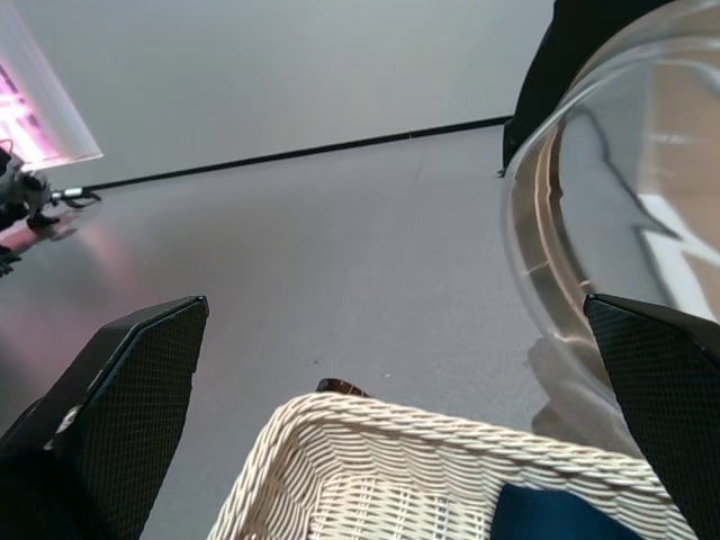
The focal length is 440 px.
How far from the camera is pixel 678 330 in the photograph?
7.5cm

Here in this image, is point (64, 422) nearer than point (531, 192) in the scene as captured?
Yes

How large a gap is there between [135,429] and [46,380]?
4.272 ft

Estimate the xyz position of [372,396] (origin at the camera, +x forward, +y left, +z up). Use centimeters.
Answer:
(82.9, -3.1, -24.0)

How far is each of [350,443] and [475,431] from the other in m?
0.08

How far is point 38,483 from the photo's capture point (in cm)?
5.6

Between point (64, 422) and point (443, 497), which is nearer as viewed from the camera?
point (64, 422)

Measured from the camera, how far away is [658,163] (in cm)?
27.5

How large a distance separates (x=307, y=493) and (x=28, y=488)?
0.823 ft

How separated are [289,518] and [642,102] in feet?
1.11

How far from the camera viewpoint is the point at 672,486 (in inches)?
3.08

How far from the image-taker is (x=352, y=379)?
875mm

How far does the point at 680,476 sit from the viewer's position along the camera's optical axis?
76 millimetres

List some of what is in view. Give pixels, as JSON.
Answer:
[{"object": "grey floor", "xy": [339, 259]}]

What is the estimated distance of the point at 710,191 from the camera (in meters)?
0.25

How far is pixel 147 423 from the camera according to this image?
7.7 cm

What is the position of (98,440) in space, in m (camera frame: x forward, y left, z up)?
(0.064, 0.038, -0.025)

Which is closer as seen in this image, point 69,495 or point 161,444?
point 69,495
